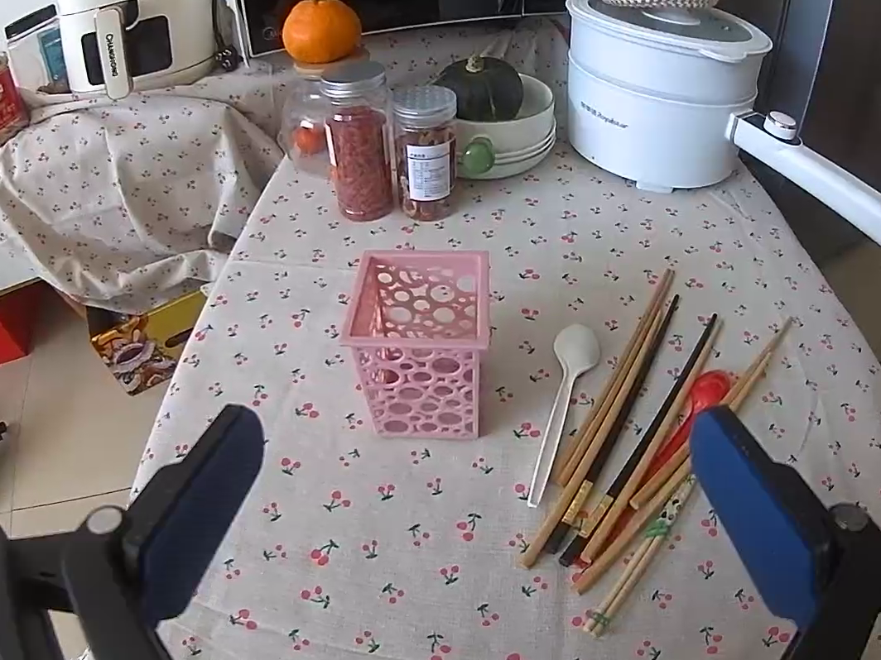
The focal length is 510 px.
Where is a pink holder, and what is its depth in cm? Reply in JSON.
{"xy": [402, 365], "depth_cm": 26.8}
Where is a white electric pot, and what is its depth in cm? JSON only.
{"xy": [664, 84], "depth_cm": 44.3}
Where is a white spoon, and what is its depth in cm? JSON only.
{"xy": [577, 346], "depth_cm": 36.4}
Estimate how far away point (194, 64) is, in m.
0.570
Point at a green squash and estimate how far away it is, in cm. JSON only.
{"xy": [489, 92], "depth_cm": 50.4}
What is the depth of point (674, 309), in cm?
40.5
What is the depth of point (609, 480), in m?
0.291
